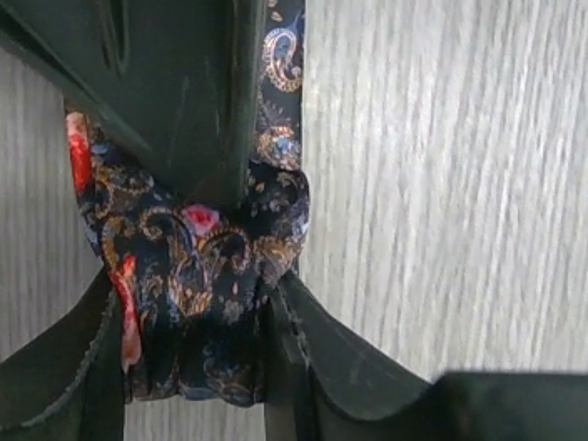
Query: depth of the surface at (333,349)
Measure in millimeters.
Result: About 94 mm from the camera.
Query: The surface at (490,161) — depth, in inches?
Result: Depth: 6.2 in.
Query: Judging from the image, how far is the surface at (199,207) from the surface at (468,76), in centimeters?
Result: roughly 7.1 cm
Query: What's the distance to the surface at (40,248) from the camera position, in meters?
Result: Estimated at 0.147 m.
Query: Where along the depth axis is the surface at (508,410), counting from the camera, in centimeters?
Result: It's about 3.5 cm away.
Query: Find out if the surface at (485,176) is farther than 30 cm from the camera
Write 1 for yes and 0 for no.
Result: 0
